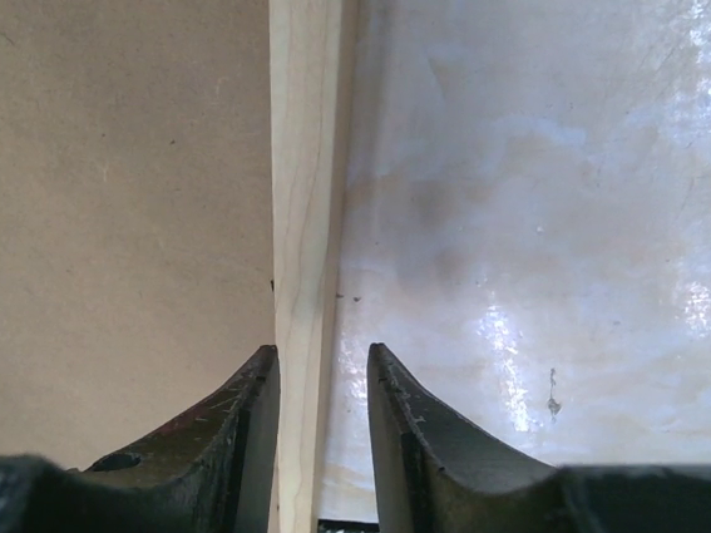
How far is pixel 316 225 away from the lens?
145 mm

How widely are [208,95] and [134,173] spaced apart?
0.04 metres

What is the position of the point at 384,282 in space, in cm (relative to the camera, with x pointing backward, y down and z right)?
(-16.5, 0.5, 0.9)

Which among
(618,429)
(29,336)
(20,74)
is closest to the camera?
(20,74)

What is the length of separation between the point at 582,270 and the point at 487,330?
0.04m

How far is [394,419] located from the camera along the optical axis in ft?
0.30

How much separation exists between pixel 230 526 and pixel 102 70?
12.2cm

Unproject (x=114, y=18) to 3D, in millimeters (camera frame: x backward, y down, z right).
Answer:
(-133, -62, -60)

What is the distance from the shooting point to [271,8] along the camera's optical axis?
0.11 m

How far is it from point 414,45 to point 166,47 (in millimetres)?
62

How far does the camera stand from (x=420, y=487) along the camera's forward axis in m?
0.07

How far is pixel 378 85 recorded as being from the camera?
129mm

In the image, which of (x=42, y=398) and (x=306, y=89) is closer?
(x=306, y=89)

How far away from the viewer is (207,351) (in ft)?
0.67

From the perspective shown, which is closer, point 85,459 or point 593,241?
point 593,241

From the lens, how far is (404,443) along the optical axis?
0.270 ft

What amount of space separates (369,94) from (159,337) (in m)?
0.13

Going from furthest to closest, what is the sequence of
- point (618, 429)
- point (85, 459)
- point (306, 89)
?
1. point (85, 459)
2. point (618, 429)
3. point (306, 89)

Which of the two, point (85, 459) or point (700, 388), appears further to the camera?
point (85, 459)

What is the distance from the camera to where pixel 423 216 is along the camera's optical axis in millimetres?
148

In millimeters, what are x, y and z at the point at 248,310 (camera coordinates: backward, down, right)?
(-187, 15, -37)

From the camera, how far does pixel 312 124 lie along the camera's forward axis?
128 mm
